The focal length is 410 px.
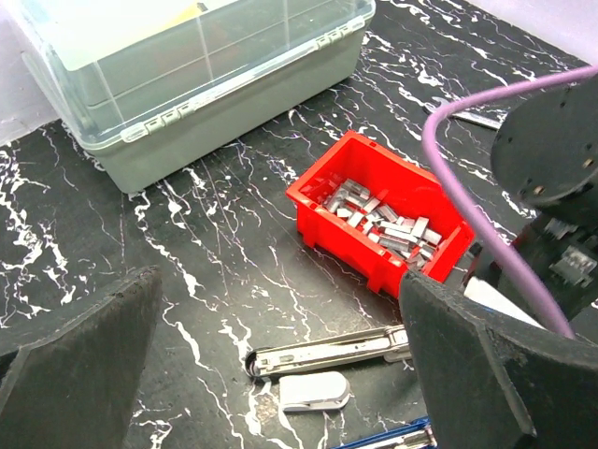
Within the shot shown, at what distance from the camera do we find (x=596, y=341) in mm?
422

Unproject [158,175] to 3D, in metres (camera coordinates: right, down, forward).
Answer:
(-0.180, -0.063, 0.511)

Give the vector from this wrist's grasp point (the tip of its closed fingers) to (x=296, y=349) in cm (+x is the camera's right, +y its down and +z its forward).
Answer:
(0.5, 10.0, 23.6)

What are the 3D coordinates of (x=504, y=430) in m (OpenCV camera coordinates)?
(0.040, 0.041, 0.080)

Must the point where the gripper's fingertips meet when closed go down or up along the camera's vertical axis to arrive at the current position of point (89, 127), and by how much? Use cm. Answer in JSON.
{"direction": "up", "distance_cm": 11.7}

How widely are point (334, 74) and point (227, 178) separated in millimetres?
230

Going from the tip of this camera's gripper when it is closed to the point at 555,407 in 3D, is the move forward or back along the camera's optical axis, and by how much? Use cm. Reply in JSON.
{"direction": "back", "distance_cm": 8.3}

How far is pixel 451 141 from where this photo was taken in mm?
575

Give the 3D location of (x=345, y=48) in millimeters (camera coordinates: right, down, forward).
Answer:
(64, -247, 569)

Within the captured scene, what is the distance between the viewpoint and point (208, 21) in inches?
16.21

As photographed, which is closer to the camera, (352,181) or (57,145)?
(352,181)

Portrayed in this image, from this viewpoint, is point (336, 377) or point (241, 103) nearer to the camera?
point (336, 377)

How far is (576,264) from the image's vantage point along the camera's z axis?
229mm

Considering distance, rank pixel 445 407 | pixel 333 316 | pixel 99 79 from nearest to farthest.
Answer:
1. pixel 445 407
2. pixel 99 79
3. pixel 333 316

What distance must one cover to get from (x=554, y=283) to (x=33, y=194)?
57.3cm

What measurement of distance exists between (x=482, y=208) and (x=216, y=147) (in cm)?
35.5

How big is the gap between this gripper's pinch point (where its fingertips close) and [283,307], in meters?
0.296

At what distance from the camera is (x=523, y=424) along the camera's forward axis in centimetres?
7.4

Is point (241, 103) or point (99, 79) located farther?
point (241, 103)

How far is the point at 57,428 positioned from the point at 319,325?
358 mm

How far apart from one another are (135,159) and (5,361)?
42.8cm

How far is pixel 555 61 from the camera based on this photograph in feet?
2.233

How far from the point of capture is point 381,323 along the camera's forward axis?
42.9cm

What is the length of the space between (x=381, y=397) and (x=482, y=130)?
15.96 inches

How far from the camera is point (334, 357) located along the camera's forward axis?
0.386m

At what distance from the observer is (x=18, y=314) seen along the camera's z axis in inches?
16.72

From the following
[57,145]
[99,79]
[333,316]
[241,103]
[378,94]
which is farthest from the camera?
[378,94]
